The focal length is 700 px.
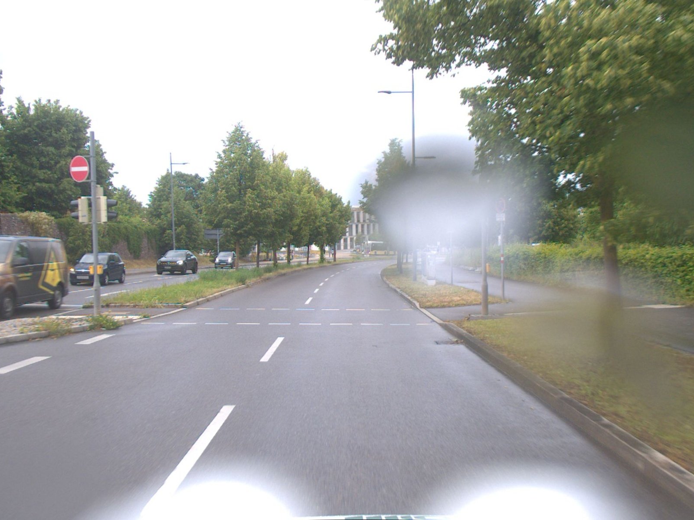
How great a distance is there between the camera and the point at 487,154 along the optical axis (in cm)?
1047

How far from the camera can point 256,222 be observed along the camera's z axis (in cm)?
3798

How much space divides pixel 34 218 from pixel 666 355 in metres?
43.2

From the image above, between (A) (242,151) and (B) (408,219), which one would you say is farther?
(B) (408,219)

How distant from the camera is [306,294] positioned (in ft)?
86.0

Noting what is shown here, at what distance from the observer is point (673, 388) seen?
736cm

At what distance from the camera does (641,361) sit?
8.66 meters

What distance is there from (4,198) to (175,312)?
35935mm

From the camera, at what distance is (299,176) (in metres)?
54.9

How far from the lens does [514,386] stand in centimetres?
838

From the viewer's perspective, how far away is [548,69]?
686 cm

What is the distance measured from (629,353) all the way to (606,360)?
0.97 ft

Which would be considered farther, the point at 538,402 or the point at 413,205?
the point at 413,205

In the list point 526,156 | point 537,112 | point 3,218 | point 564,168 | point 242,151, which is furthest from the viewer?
point 3,218

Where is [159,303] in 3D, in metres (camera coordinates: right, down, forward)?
(-5.34, 1.18, 20.12)

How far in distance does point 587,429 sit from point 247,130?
34444 mm

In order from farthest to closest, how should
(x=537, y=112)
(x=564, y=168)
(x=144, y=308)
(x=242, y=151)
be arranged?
1. (x=242, y=151)
2. (x=144, y=308)
3. (x=564, y=168)
4. (x=537, y=112)

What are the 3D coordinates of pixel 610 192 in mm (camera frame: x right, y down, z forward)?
(3756, -921, 9906)

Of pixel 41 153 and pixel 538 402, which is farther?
pixel 41 153

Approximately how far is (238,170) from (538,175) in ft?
98.8

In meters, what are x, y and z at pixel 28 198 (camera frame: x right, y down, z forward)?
(-23.42, -4.35, 52.15)

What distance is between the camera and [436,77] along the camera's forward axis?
1011 centimetres

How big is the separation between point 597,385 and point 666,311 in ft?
28.7
